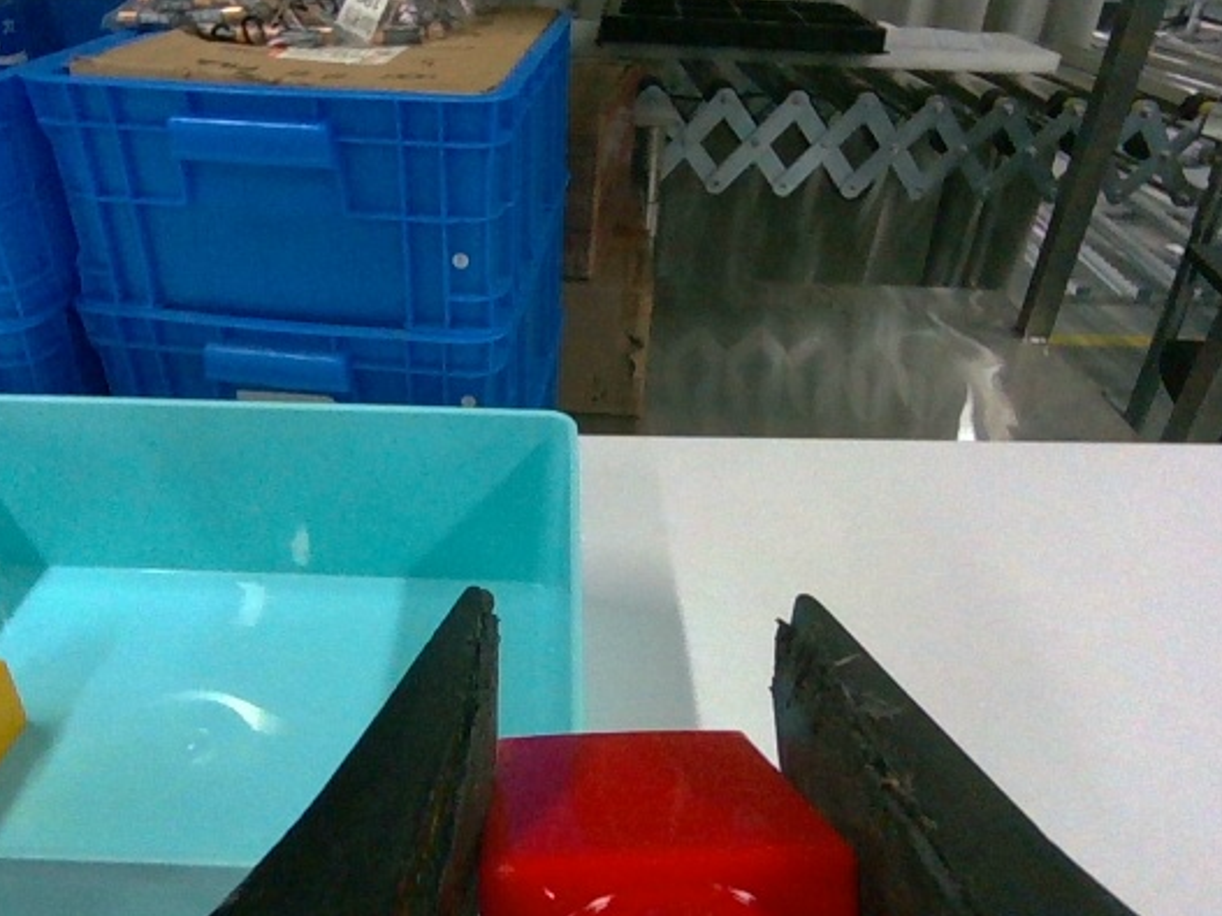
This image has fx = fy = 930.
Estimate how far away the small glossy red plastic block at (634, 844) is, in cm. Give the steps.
Actual size ≈ 3.1 cm
Endpoints: (485, 844), (845, 844)
Apparent size = 845 - 485 = 360 px
Depth = focal length · actual size / apparent size = 930 · 3.1 / 360 = 8.0 cm
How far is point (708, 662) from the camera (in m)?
0.445
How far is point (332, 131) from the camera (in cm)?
57.0
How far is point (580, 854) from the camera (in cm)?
7.5
